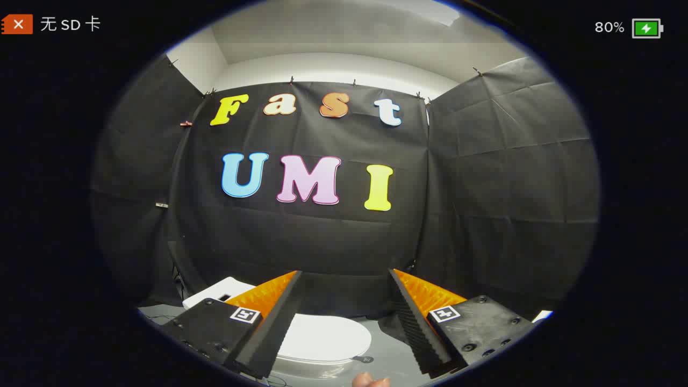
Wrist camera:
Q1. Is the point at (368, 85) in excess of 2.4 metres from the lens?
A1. No

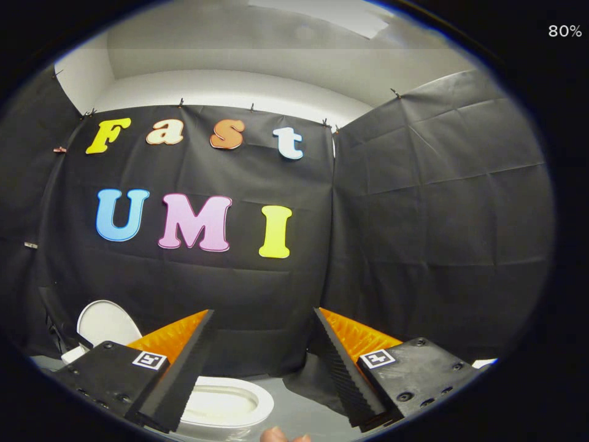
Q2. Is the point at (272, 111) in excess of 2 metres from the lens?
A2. No

